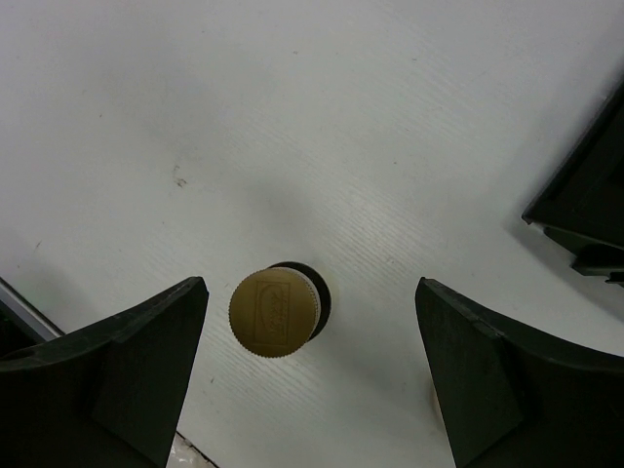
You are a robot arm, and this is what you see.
<question>Left or right of the claw is the tan ribbed cap?</question>
<answer>Left.</answer>
